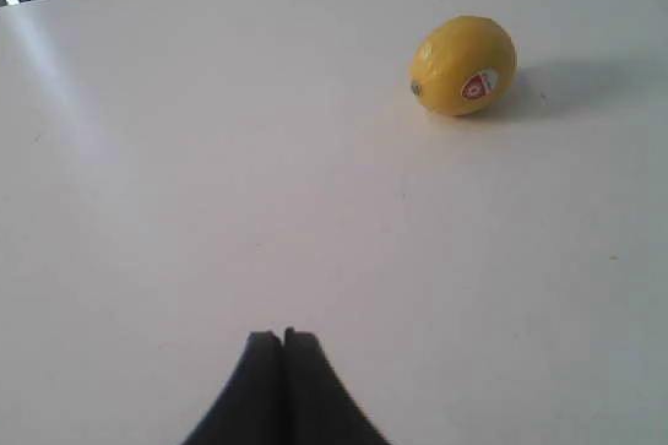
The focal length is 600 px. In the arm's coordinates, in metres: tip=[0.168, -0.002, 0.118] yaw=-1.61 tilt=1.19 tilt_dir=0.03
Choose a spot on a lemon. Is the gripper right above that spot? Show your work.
Lemon: at (462, 65)
Going straight down, the gripper lands: below the image
Error right in the image: about 0.092 m
Error up in the image: about 0.245 m
Image right, in the arm's axes = (cos(yaw), sin(yaw)) = (cos(-1.61), sin(-1.61)) = (-0.039, -0.999)
Image up, in the arm's axes = (-sin(yaw), cos(yaw)) = (0.999, -0.039)
Move = error right * image right + error up * image up = 0.092 * (-0.039, -0.999) + 0.245 * (0.999, -0.039) = (0.241, -0.101) m
Goal = tip + move = (0.168, -0.002) + (0.241, -0.101) = (0.409, -0.103) m
Length of the move = sqrt(0.241^2 + (-0.101)^2) = 0.261 m
Lined up (within 0.02 m)? 0.261 >= 0.02, so no
